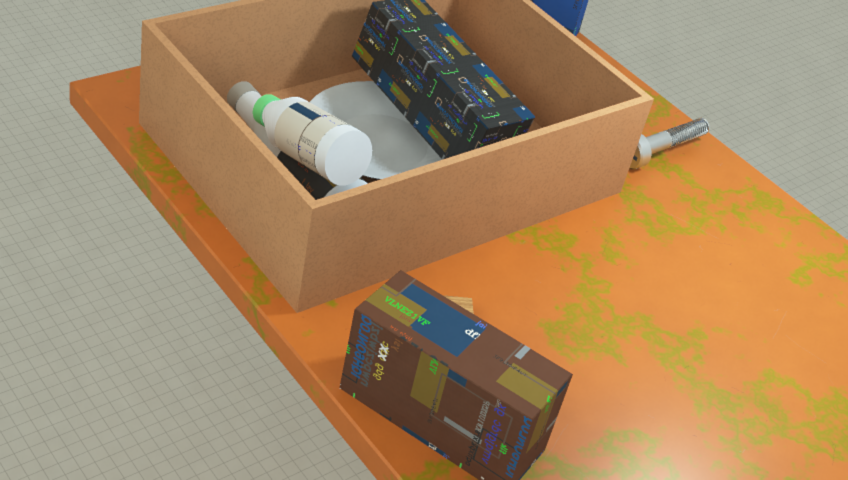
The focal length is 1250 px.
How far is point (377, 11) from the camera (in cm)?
127.3
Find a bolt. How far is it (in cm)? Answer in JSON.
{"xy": [667, 140], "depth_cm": 134.8}
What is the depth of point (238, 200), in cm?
111.9
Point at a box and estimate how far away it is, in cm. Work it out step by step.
Position in the image: (452, 379)
Edge pixels: (352, 322), (548, 440)
Size in pixels = √((548 − 352)² + (440 − 322)²) = 229 px
True size ≈ 18.2 cm
Distance from the camera = focal length × true size ÷ size in pixels = 1250 × 18.2 ÷ 229 = 99.3 cm
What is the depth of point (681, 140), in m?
1.36
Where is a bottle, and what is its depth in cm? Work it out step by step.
Position in the image: (314, 138)
Edge pixels: (297, 159), (325, 111)
Size in pixels = √((325 − 297)² + (159 − 111)²) = 56 px
True size ≈ 5.0 cm
Distance from the camera = focal length × true size ÷ size in pixels = 1250 × 5.0 ÷ 56 = 111.6 cm
